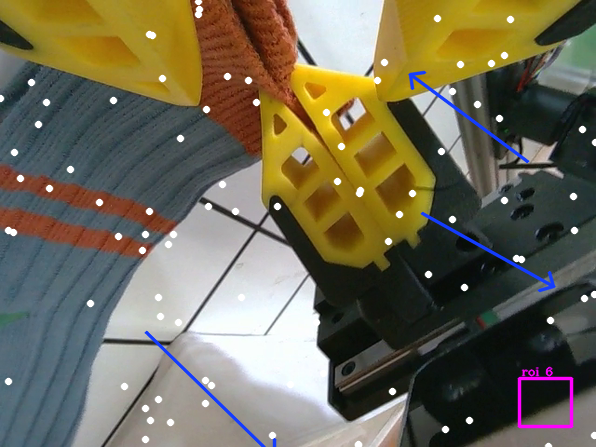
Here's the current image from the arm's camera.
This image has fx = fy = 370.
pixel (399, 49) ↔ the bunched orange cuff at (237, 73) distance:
4.8 cm
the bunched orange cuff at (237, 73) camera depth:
10.5 cm
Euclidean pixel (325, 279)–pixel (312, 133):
4.4 cm
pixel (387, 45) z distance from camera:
8.4 cm
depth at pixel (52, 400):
20.3 cm
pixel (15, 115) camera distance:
12.7 cm
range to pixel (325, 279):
11.2 cm
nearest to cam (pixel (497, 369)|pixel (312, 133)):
Pixel (497, 369)
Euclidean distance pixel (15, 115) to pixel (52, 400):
16.1 cm
